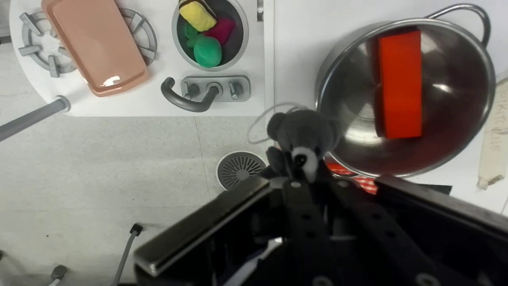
Q1. For this image, determine the depth of the white worktop.
A1. That's 28.0 inches.

Q2. Camera distance of the green plush toy?
A2. About 24.4 inches from the camera.

Q3. which one is more distant the orange-red block or the grey tap
A3. The grey tap, it's more distant.

Q4. Give the true size of the orange-red block along its longest axis.
A4. It measures roughly 3.4 inches.

Q5. How far into the scene is the sink, counting from the camera?
A5. Maybe 25.0 inches.

Q6. what is distance of the grey bear to the camera
A6. About 6.0 inches.

